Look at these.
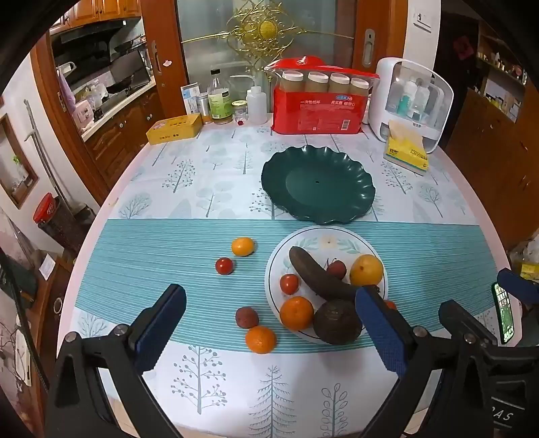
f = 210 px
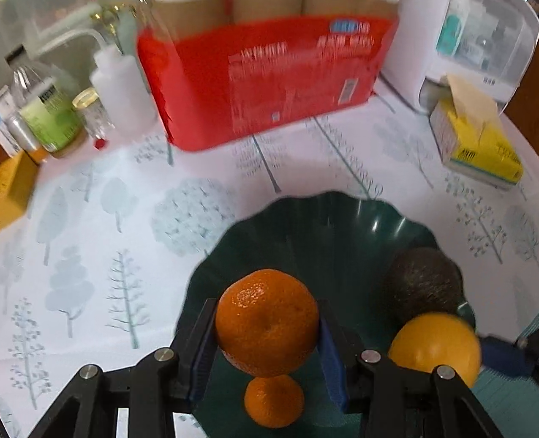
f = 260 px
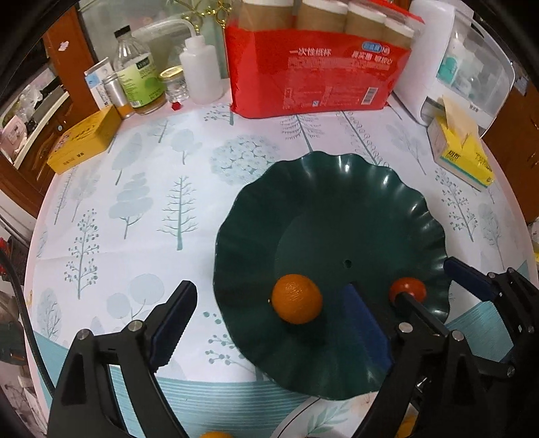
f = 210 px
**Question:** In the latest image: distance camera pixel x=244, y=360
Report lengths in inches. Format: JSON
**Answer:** {"value_in": 6.1}

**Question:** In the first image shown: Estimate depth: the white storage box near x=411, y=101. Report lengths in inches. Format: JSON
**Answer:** {"value_in": 18.3}

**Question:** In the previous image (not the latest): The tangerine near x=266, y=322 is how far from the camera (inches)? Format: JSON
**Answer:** {"value_in": 3.5}

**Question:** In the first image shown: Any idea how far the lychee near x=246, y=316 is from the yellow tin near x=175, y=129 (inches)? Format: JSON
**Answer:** {"value_in": 23.6}

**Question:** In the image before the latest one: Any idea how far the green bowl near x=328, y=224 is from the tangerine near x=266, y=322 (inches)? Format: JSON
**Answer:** {"value_in": 5.6}

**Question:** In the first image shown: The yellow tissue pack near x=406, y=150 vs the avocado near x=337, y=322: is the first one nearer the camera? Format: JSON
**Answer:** {"value": false}

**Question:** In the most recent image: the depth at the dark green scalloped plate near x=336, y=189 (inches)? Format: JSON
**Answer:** {"value_in": 8.3}

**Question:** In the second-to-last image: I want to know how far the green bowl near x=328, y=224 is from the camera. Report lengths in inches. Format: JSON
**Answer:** {"value_in": 8.5}

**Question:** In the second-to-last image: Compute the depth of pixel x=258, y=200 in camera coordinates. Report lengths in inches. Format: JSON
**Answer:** {"value_in": 9.8}

